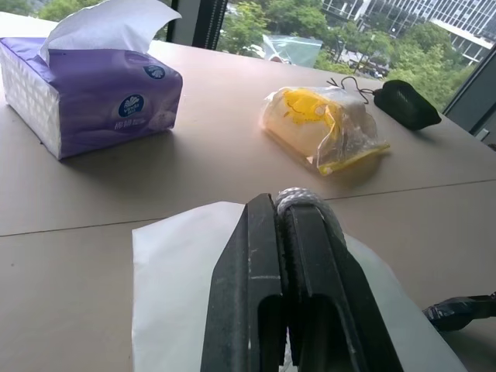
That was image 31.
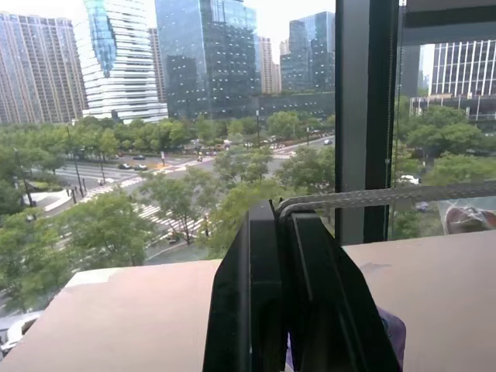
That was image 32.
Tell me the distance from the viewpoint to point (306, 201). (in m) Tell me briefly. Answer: 0.091 m from the camera.
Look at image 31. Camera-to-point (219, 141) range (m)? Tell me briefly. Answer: Depth: 0.342 m.
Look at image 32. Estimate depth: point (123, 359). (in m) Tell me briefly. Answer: Somewhere near 0.325 m.
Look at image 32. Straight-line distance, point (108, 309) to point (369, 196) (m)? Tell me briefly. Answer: About 0.420 m, straight-line.
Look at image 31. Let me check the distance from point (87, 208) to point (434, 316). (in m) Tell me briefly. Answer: Somewhere around 0.273 m.
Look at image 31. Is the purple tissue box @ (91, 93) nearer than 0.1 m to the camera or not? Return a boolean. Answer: false
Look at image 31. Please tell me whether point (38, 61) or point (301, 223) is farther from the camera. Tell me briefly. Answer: point (38, 61)
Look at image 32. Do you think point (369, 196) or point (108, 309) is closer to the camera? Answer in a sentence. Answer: Point (369, 196) is the nearer one.
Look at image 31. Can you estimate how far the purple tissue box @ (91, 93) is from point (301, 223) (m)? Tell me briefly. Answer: 0.214 m
